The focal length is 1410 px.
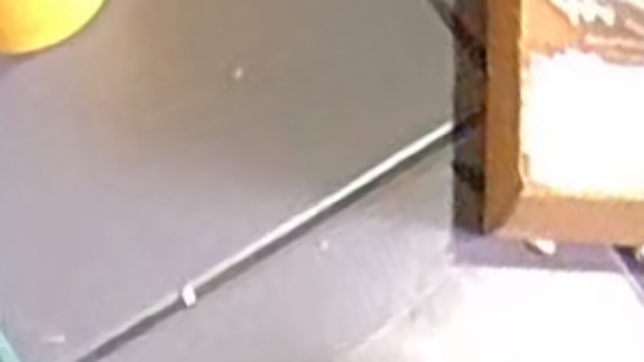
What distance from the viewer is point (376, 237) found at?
18.33 inches

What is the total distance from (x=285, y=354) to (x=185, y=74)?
0.10 meters

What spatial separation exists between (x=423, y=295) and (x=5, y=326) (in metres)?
0.14

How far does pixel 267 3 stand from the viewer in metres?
0.49

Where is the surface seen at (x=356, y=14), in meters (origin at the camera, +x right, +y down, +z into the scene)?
(0.012, -0.057, 0.489)

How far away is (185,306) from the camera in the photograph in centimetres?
45.6

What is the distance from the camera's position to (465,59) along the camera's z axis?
486mm

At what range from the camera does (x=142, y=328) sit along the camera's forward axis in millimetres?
452

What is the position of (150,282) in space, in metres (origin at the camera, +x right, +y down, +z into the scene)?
(-0.056, 0.033, 0.457)

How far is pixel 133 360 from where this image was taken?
17.65 inches

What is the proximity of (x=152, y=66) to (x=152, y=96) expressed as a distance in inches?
0.43

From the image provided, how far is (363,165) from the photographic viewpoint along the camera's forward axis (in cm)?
47.2

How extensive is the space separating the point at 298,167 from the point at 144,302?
6.8 centimetres

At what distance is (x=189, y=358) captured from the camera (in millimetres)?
451

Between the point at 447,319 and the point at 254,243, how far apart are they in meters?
0.07

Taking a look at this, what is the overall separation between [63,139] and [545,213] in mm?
160

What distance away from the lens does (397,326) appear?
45.7 centimetres

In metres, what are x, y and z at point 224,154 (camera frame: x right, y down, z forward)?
(-0.033, -0.009, 0.474)
